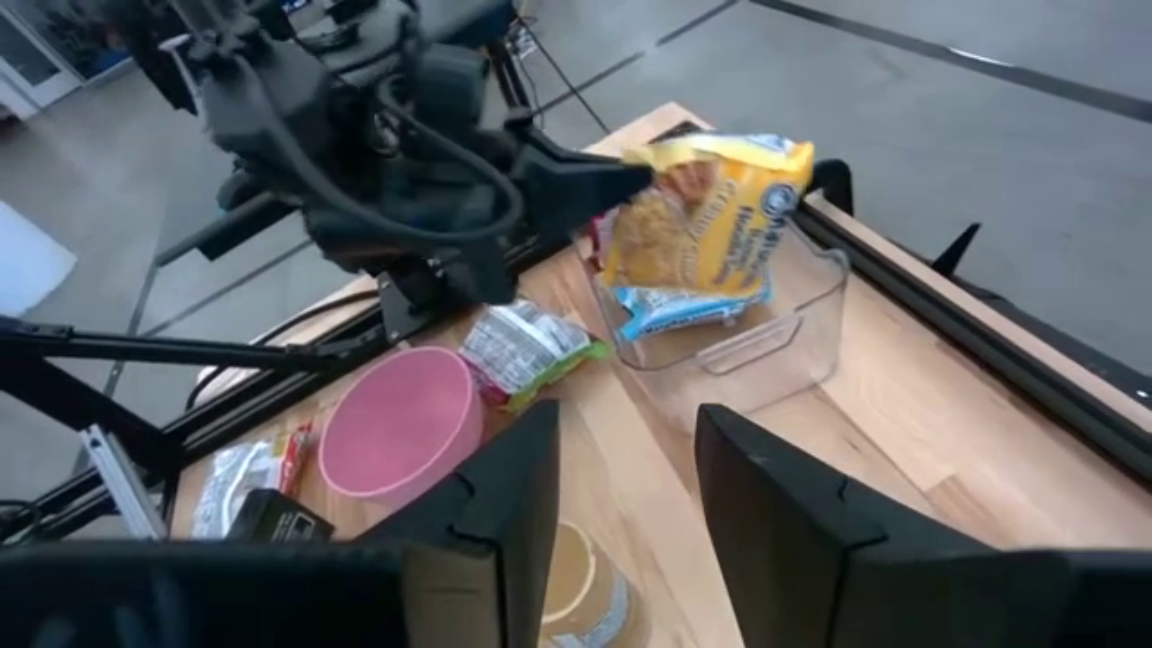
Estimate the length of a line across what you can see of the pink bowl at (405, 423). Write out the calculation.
Actual size ≈ 14.8 cm
Edges: (328, 482), (471, 375)
Apparent size = √((471 − 328)² + (482 − 375)²) = 179 px
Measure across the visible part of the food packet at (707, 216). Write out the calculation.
Actual size ≈ 9.7 cm
Edges: (701, 289), (715, 135)
Apparent size = √((715 − 701)² + (289 − 135)²) = 155 px
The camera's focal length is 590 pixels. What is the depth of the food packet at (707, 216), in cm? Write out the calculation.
Depth = focal length × actual size / apparent size = 590 × 9.7 / 155 = 36.9 cm
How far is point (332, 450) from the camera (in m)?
0.514
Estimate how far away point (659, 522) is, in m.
0.431
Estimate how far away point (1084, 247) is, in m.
1.374
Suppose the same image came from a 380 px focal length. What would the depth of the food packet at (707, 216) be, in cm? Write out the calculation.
Depth = focal length × actual size / apparent size = 380 × 9.7 / 155 = 23.8 cm
